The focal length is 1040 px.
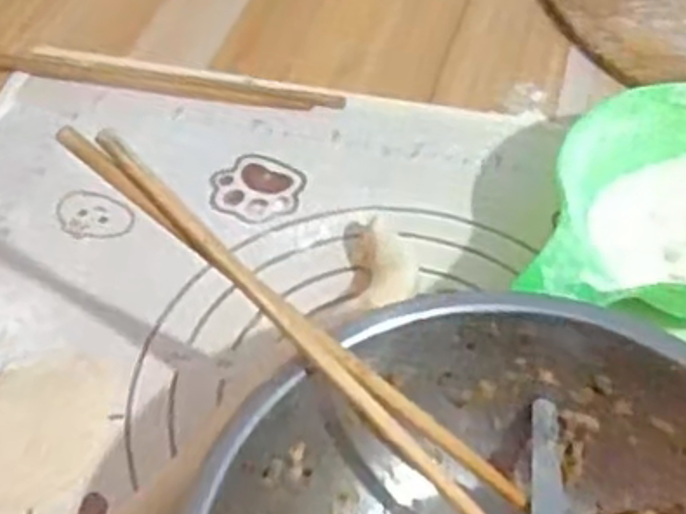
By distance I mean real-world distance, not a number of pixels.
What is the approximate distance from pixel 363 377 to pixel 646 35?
1.185 ft

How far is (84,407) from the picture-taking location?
0.483 meters

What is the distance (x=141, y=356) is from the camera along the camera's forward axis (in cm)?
50.1

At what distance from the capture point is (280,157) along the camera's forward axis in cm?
58.9

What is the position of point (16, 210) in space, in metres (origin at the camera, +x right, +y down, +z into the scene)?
(-0.172, -0.025, 0.560)

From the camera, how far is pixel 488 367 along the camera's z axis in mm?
449

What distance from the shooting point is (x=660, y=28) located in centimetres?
65.4

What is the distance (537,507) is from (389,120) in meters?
0.265

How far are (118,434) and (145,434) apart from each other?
0.011 meters

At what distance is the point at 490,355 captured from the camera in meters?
0.448

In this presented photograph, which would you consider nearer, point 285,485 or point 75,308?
point 285,485

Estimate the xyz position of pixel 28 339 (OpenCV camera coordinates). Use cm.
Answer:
(-14.7, 3.8, 50.6)

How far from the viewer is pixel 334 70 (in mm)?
648

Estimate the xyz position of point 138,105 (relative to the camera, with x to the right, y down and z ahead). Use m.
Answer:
(-0.120, -0.090, 0.612)

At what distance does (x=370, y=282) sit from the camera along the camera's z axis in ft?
1.676

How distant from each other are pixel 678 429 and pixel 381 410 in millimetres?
124

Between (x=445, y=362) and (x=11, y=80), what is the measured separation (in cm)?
33.1

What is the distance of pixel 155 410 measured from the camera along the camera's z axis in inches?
19.01

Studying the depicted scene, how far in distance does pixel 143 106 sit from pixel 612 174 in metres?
0.271
